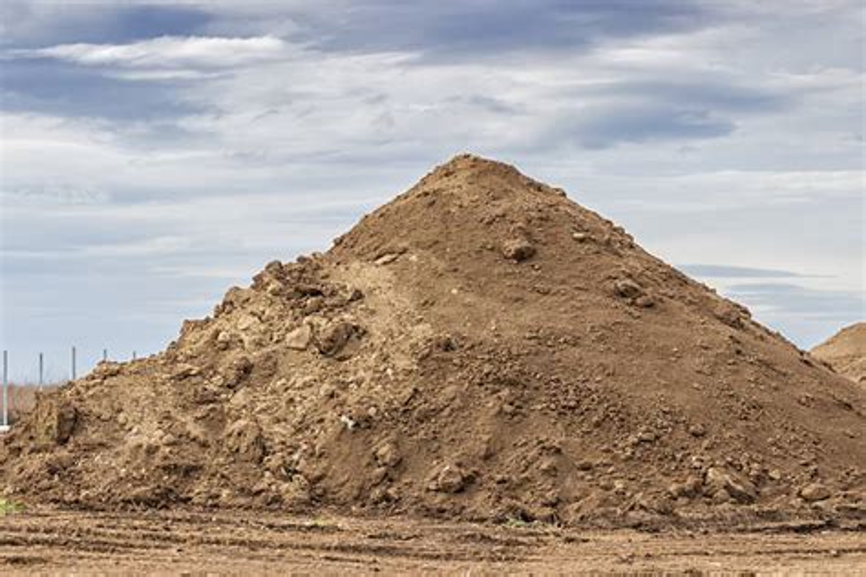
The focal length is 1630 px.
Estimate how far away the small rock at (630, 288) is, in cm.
2100.0
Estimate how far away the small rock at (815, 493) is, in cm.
1807.8
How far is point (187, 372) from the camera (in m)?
20.594
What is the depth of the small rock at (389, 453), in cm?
1829.7
